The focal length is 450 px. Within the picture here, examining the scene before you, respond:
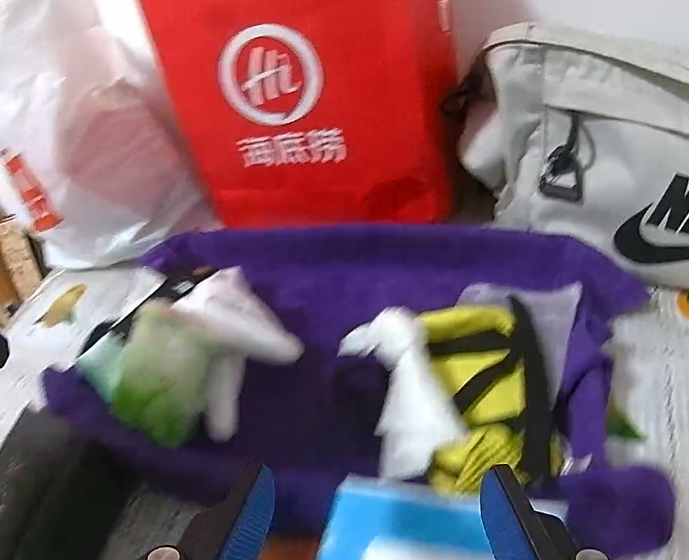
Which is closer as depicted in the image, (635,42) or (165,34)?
(635,42)

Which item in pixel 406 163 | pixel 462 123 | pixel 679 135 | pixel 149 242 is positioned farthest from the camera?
pixel 149 242

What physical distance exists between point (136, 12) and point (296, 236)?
371 millimetres

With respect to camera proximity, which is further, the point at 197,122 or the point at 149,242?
the point at 149,242

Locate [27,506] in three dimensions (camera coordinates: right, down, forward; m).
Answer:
(-0.175, 0.109, 0.170)

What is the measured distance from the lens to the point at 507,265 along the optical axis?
0.298m

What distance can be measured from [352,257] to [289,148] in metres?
0.106

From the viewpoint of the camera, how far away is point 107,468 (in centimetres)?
21.7

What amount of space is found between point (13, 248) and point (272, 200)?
721mm

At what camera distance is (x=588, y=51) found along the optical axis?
234 millimetres

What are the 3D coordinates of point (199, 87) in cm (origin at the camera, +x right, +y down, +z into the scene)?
(-12.5, -16.9, 34.5)

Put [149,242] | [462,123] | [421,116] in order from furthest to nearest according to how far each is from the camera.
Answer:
[149,242], [462,123], [421,116]

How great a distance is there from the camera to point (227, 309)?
0.269 meters

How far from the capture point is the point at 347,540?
140 millimetres

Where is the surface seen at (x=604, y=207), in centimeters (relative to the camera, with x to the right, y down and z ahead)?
(17.4, -5.7, 26.5)

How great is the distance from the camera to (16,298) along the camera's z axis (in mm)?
816

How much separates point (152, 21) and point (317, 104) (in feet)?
0.568

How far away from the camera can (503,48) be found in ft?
0.882

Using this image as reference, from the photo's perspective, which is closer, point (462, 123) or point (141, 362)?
point (141, 362)

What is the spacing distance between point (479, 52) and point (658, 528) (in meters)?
0.329

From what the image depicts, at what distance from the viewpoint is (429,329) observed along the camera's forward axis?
235mm

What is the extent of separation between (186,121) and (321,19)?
16.6 centimetres

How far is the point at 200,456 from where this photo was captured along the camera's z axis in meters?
0.209
